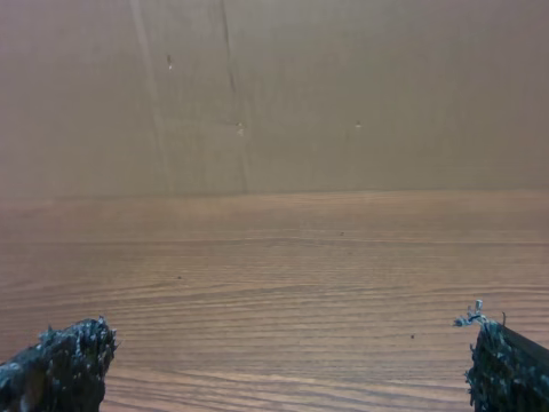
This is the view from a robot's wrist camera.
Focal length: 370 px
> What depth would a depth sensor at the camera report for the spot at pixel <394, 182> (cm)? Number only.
60.7
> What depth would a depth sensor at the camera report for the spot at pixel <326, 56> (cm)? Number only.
54.8
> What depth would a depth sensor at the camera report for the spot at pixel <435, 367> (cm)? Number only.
29.3
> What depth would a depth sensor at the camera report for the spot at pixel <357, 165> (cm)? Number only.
60.7
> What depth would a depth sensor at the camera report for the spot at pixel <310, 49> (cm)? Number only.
54.9
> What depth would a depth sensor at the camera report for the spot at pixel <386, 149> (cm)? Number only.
58.7
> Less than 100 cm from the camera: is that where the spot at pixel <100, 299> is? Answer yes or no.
yes
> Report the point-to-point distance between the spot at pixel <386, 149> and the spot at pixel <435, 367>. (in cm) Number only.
37.2
